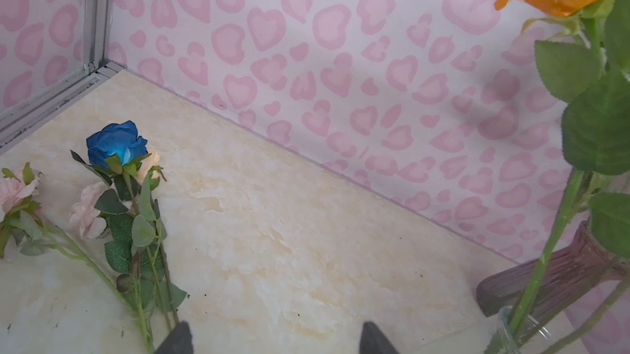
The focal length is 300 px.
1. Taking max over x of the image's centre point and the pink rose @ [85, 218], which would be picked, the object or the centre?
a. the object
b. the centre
b
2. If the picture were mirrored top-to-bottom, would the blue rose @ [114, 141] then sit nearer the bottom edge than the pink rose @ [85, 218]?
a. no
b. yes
b
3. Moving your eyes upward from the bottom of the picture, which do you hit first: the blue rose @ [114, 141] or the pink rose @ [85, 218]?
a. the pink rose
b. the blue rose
a
